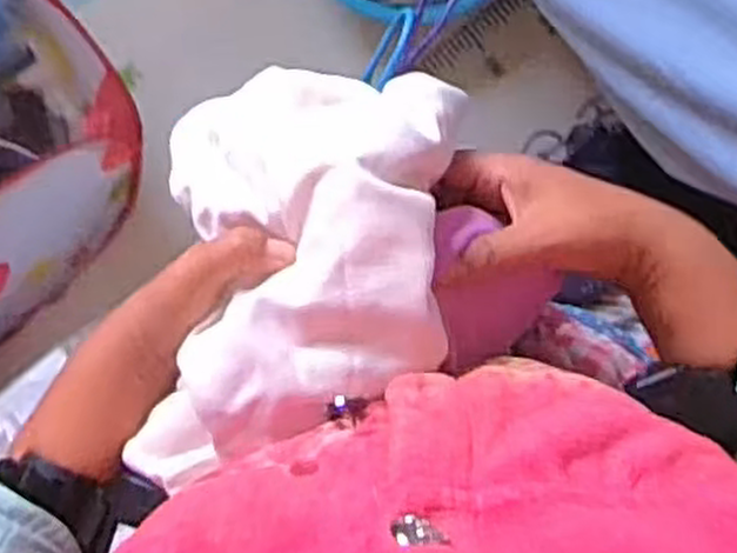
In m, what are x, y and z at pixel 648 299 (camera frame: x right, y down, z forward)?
(0.150, 0.012, 0.504)

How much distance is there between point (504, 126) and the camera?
1596 mm

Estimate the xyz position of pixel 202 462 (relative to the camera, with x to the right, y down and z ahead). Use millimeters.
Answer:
(-83, 93, 473)

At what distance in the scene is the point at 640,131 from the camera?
47.41 inches

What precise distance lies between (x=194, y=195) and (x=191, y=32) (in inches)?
43.35

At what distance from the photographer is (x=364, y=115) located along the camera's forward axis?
0.469m

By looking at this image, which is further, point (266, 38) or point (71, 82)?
point (266, 38)

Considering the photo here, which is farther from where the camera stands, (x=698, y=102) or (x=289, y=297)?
(x=698, y=102)

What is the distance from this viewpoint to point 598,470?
1.232 feet

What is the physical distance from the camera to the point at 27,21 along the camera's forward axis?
130.7cm

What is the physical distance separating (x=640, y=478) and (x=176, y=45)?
130.6 centimetres

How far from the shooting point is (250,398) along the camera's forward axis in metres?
0.442

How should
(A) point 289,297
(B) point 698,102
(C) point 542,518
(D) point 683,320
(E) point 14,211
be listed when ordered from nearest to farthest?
(C) point 542,518 < (A) point 289,297 < (D) point 683,320 < (B) point 698,102 < (E) point 14,211

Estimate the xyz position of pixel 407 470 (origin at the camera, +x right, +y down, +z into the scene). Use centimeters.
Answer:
(1.5, 7.3, 35.9)

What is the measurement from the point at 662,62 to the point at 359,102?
2.259 ft

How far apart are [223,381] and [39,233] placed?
991 millimetres

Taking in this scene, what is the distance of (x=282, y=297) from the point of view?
0.450 meters

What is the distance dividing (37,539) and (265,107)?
0.247m

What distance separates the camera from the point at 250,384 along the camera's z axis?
1.450 ft

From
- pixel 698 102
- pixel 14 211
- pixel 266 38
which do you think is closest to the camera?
pixel 698 102

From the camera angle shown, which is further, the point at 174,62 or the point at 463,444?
the point at 174,62

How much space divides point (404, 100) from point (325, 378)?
0.147 m

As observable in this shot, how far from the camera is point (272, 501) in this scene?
1.234 feet
